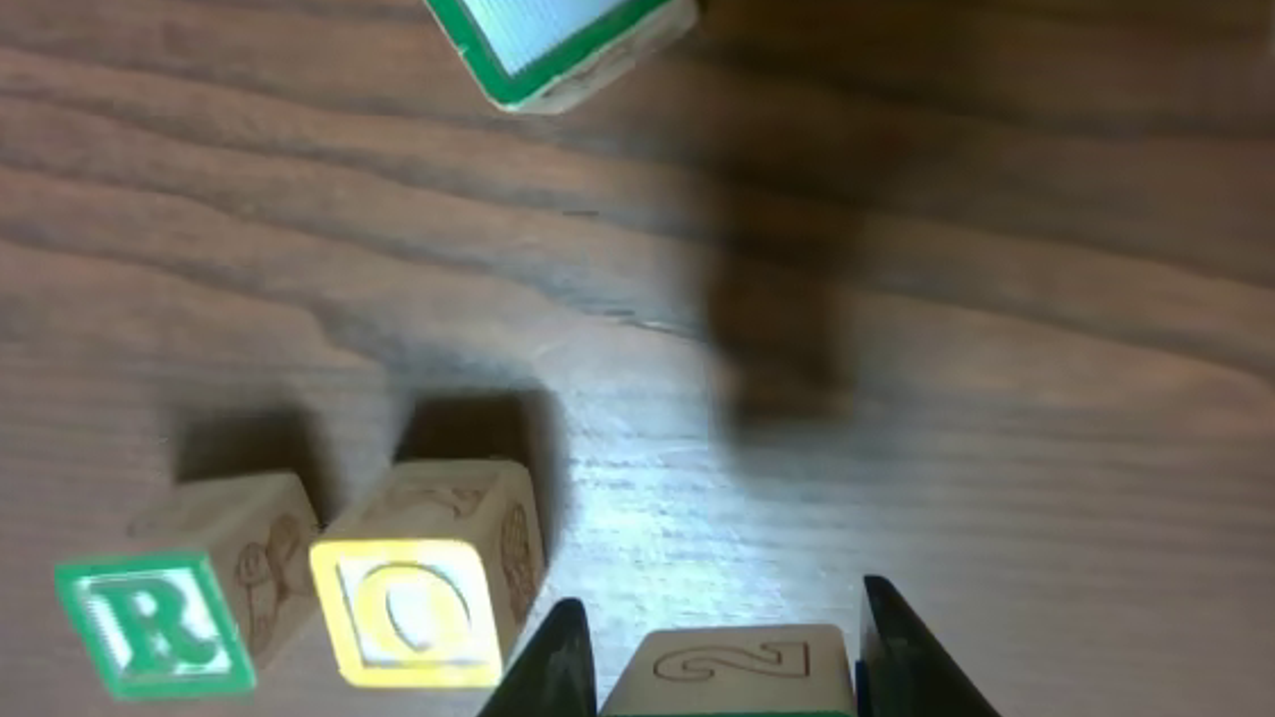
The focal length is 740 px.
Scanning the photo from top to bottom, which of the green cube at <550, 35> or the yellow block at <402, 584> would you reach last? The yellow block
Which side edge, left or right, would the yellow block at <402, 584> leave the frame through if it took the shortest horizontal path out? Left
